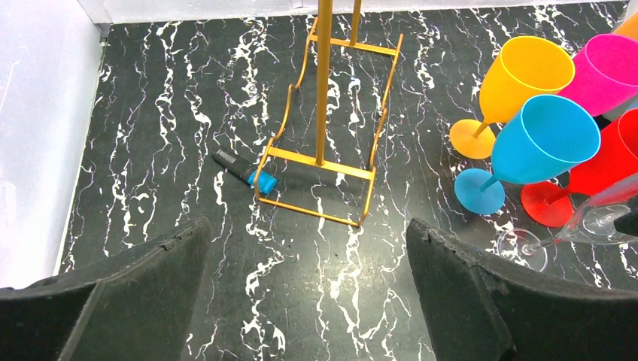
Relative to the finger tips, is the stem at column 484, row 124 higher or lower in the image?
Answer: higher
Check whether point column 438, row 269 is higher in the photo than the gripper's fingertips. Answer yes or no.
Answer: no
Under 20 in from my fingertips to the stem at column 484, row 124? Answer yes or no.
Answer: yes
